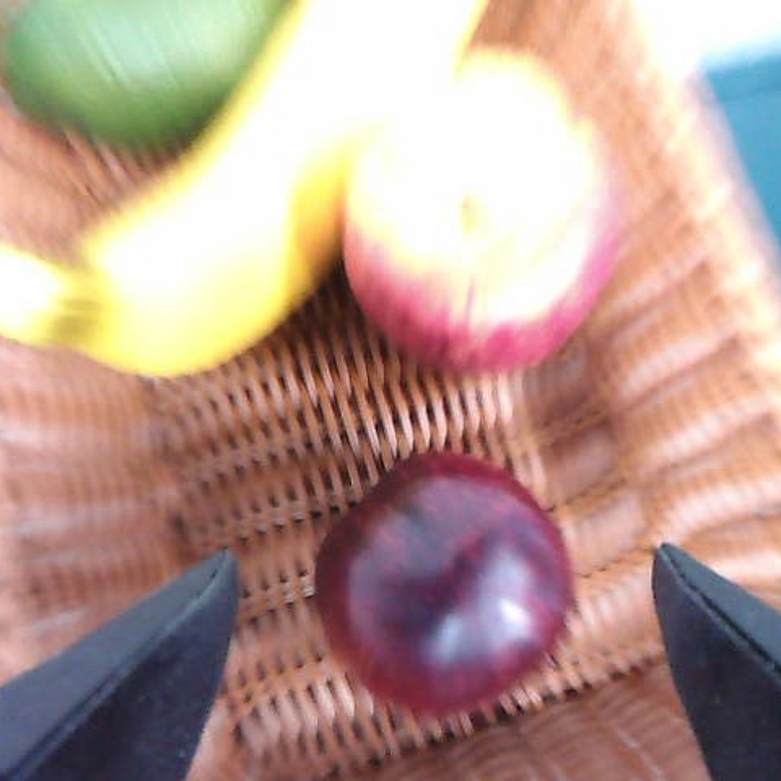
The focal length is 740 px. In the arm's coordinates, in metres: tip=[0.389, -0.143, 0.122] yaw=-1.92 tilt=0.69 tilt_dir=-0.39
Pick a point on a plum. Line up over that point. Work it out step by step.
Plum: at (445, 583)
Spot straight below the gripper: (447, 584)
Error right in the picture ~ 0.000 m
Error up in the picture ~ 0.000 m
Picture right, in the arm's axes = (cos(yaw), sin(yaw)) = (cos(-1.92), sin(-1.92)) = (-0.342, -0.940)
Picture up, in the arm's axes = (-sin(yaw), cos(yaw)) = (0.940, -0.342)
Move = error right * picture right + error up * picture up = 0.000 * (-0.342, -0.940) + 0.000 * (0.940, -0.342) = (0.000, 0.000) m
Target = tip + move = (0.389, -0.143) + (0.000, 0.000) = (0.389, -0.143) m
Length of the move = sqrt(0.000**2 + 0.000**2) = 0.000 m
Already lined up (within 0.02 m)? 0.000 < 0.02, so yes
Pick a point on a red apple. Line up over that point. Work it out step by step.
Red apple: at (477, 213)
Spot straight below the gripper: (447, 584)
Error right in the picture ~ 0.008 m
Error up in the picture ~ 0.082 m
Picture right, in the arm's axes = (cos(yaw), sin(yaw)) = (cos(-1.92), sin(-1.92)) = (-0.342, -0.940)
Picture up, in the arm's axes = (-sin(yaw), cos(yaw)) = (0.940, -0.342)
Move = error right * picture right + error up * picture up = 0.008 * (-0.342, -0.940) + 0.082 * (0.940, -0.342) = (0.074, -0.036) m
Target = tip + move = (0.389, -0.143) + (0.074, -0.036) = (0.463, -0.179) m
Length of the move = sqrt(0.074**2 + (-0.036)**2) = 0.082 m
Already lined up (within 0.02 m)? 0.082 >= 0.02, so no
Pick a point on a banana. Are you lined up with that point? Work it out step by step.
Banana: at (194, 244)
Spot straight below the gripper: (447, 584)
Error right in the picture ~ -0.059 m
Error up in the picture ~ 0.077 m
Picture right, in the arm's axes = (cos(yaw), sin(yaw)) = (cos(-1.92), sin(-1.92)) = (-0.342, -0.940)
Picture up, in the arm's axes = (-sin(yaw), cos(yaw)) = (0.940, -0.342)
Move = error right * picture right + error up * picture up = -0.059 * (-0.342, -0.940) + 0.077 * (0.940, -0.342) = (0.093, 0.029) m
Target = tip + move = (0.389, -0.143) + (0.093, 0.029) = (0.482, -0.114) m
Length of the move = sqrt(0.093**2 + 0.029**2) = 0.097 m
Lined up (within 0.02 m)? 0.097 >= 0.02, so no
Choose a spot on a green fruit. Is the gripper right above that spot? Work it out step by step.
Green fruit: at (129, 56)
Spot straight below the gripper: (447, 584)
Error right in the picture ~ -0.082 m
Error up in the picture ~ 0.134 m
Picture right, in the arm's axes = (cos(yaw), sin(yaw)) = (cos(-1.92), sin(-1.92)) = (-0.342, -0.940)
Picture up, in the arm's axes = (-sin(yaw), cos(yaw)) = (0.940, -0.342)
Move = error right * picture right + error up * picture up = -0.082 * (-0.342, -0.940) + 0.134 * (0.940, -0.342) = (0.154, 0.031) m
Target = tip + move = (0.389, -0.143) + (0.154, 0.031) = (0.543, -0.112) m
Length of the move = sqrt(0.154**2 + 0.031**2) = 0.157 m
Lined up (within 0.02 m)? 0.157 >= 0.02, so no
